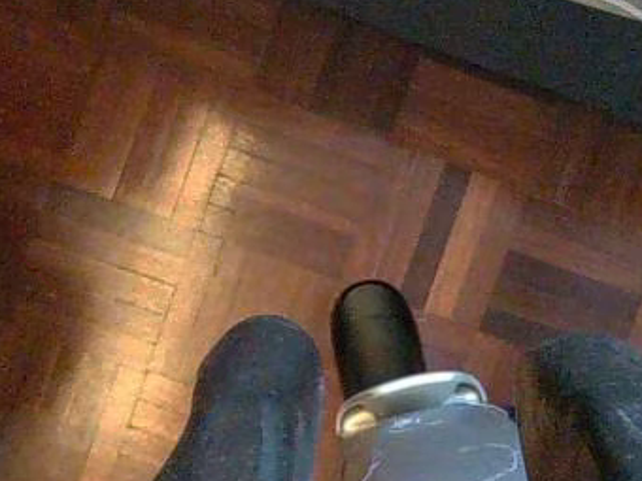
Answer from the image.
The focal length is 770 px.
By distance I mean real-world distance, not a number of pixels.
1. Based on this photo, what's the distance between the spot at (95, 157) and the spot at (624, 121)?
45.9 centimetres
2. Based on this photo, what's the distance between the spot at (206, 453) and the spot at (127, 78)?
64.7 centimetres
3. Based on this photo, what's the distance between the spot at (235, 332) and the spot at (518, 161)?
59.8 centimetres
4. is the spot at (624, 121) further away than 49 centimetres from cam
yes
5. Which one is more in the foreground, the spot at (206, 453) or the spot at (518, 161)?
the spot at (206, 453)
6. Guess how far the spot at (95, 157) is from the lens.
67.3 centimetres
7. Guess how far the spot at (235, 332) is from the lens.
10.0 centimetres
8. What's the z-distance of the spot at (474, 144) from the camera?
66.6 centimetres
